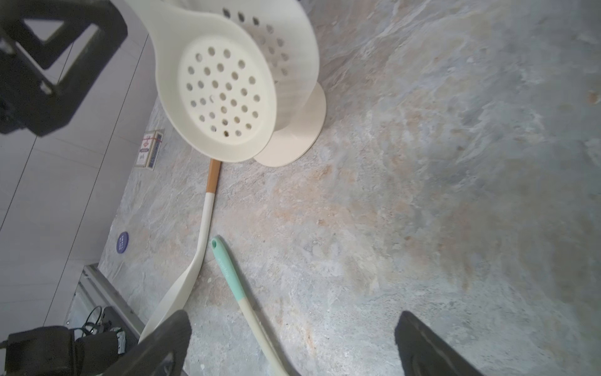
[INFO] end effector aim correction toward the mint-handled skimmer at (x=224, y=94) (cm): 6.4 left; 8.1 up
[INFO] viewer distance to the mint-handled skimmer at (x=224, y=94) (cm): 19.7
